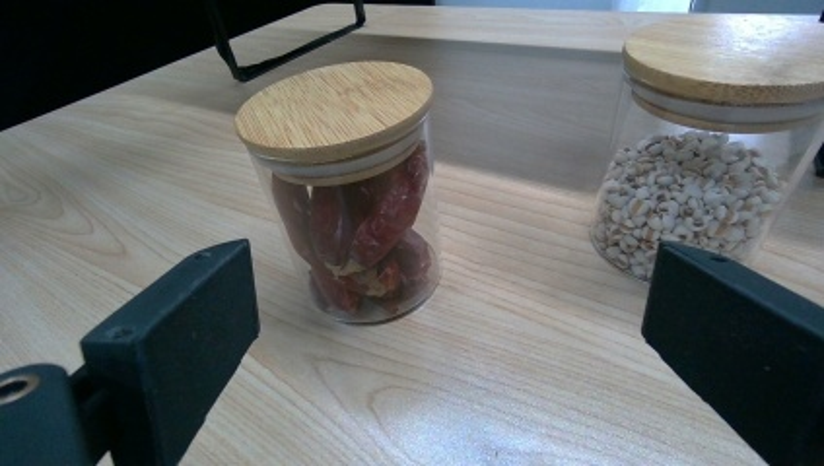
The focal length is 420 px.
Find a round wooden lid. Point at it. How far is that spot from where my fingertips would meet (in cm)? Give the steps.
Where the fingertips would meet: at (444, 257), depth ≈ 11.2 cm
Round wooden lid: at (339, 111), depth ≈ 14.9 cm
Forward = object depth - fingertip depth = 14.9 - 11.2 = 3.7 cm
Right of the fingertips ≈ -3.4 cm
Down from the fingertips ≈ -4.9 cm
Total distance = √(forward² + right² + down²) = √(3.7² + (-3.4)² + (-4.9)²) = 7.0 cm
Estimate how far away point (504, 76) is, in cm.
40.3
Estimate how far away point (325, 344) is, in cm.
18.7
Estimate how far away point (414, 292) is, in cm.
18.8
